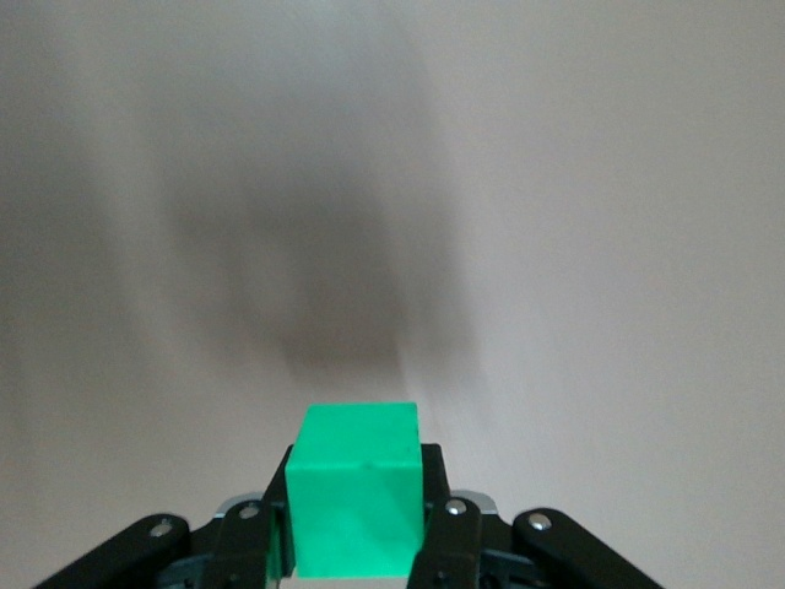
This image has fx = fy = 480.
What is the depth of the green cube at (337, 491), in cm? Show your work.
True size ≈ 3.4 cm
Opposite edges: (288, 493), (422, 489)
Size in pixels = √((422 - 288)² + (493 - 489)²) = 134 px
Distance from the camera = focal length · true size / size in pixels = 480 · 3.4 / 134 = 12.2 cm
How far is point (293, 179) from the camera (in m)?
0.21
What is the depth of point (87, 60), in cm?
20.7
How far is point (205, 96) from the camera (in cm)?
20.9
